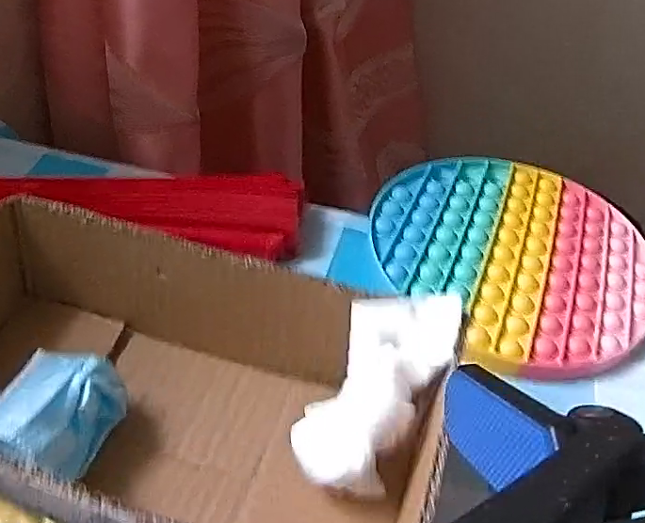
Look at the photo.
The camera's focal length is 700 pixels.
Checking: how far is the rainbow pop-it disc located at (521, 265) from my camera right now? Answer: 425 mm
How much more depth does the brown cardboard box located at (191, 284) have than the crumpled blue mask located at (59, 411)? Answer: 57 mm
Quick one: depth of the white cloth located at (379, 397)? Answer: 271 mm
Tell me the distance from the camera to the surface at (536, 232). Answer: 450 mm
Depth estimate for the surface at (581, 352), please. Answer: 373 mm
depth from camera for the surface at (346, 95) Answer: 758 mm
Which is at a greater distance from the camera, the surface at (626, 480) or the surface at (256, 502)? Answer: the surface at (256, 502)
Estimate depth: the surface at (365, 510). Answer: 290 mm
